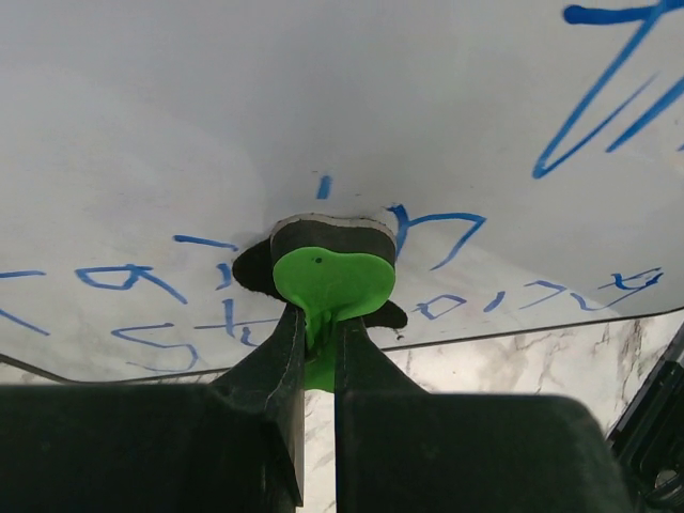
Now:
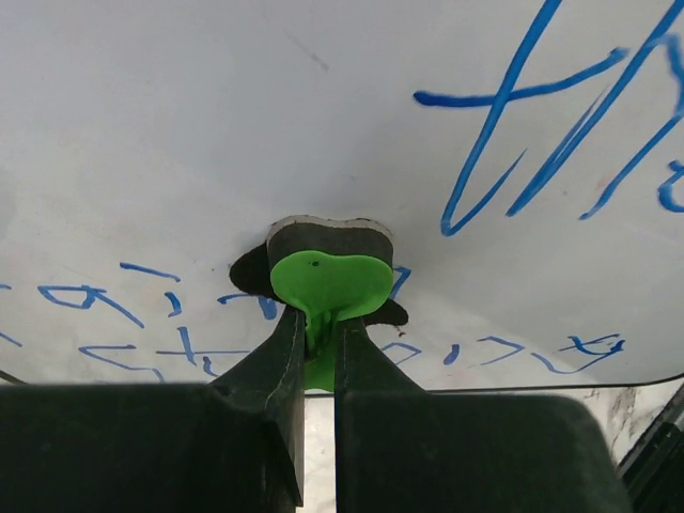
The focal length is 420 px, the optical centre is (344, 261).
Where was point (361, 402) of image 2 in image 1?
on the gripper
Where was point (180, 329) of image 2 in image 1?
[225, 302]
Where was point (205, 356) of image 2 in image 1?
[246, 327]
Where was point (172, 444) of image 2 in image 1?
on the gripper
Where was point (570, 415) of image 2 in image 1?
on the gripper
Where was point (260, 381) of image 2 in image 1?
on the gripper
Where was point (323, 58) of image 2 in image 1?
out of view
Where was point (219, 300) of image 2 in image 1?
hidden
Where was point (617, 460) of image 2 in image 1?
on the gripper
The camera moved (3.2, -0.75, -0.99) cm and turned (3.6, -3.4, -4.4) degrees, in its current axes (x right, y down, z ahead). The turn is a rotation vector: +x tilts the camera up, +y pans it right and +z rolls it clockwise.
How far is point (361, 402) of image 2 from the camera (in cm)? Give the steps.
In image 1: it moves with the camera, so can't triangulate
Estimated depth: about 4.0 cm
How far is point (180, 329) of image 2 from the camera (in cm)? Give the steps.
In image 1: (225, 302)
Lens distortion: small
Corrected for the turn = (225, 302) rotated by (-3.6, 3.4, 4.4) degrees = (247, 320)
Parallax in x = 247 - 180 = 67 px
Pixels from centre = 247 - 344 = -97 px
Depth = (focal length * move right - pixels from centre * move ahead) / parallax = (420 * 3.2 - (-97) * (-0.99)) / 67 = (1344 - 96.03) / 67 = 1247.97 / 67 = 18.6 cm
